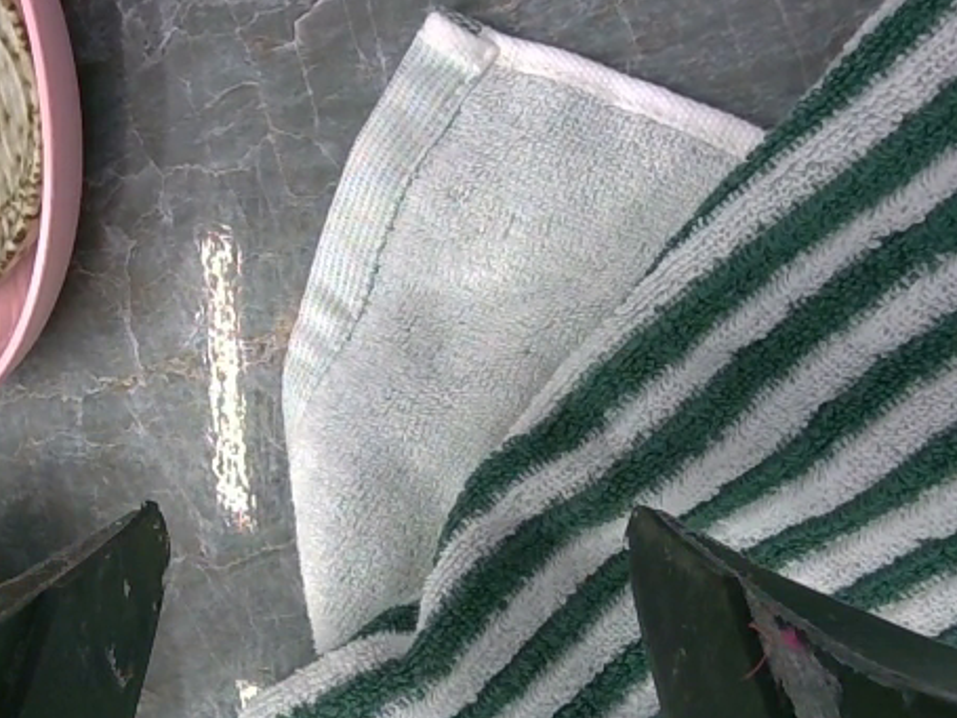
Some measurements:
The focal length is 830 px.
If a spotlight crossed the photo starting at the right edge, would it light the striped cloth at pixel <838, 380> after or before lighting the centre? Before.
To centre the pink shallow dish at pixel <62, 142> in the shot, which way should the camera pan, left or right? Left.
